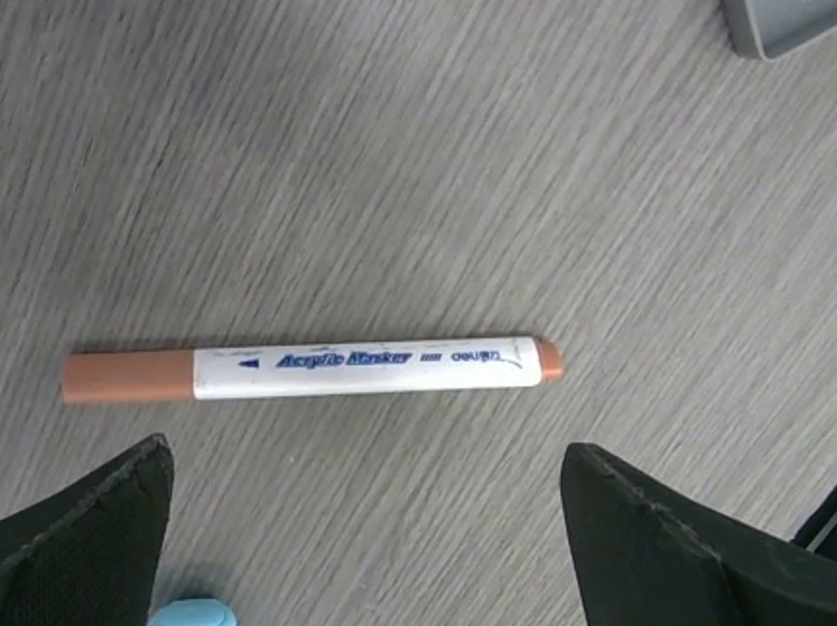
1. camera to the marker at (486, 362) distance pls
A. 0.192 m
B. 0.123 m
A. 0.192 m
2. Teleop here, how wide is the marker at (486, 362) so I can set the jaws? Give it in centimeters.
1.2 cm.
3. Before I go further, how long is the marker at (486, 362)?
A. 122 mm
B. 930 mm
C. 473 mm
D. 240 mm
A. 122 mm
